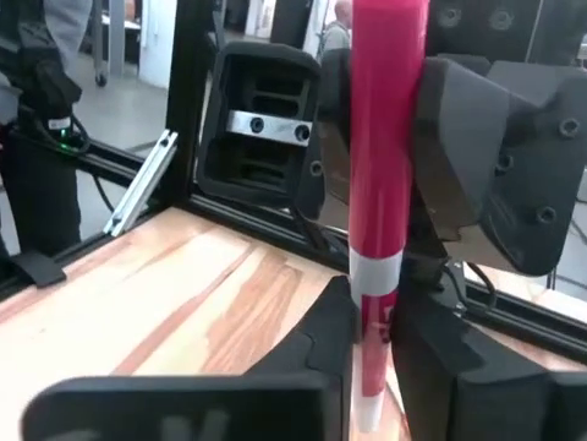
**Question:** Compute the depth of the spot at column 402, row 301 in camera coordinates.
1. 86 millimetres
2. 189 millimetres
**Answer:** 1

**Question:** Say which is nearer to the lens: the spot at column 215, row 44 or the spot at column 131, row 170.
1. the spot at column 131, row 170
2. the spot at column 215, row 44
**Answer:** 2

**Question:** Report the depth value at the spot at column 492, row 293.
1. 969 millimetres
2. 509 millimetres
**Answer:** 2

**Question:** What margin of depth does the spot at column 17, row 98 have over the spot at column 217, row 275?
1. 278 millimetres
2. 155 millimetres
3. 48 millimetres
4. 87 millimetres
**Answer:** 2

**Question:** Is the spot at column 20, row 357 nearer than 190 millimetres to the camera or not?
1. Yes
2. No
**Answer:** 2

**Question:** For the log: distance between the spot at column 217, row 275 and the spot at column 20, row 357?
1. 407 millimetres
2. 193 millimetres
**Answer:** 2

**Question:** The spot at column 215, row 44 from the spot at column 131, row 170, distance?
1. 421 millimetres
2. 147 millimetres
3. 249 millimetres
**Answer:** 3

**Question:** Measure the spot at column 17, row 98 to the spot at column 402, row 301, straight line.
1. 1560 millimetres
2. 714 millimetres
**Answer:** 2

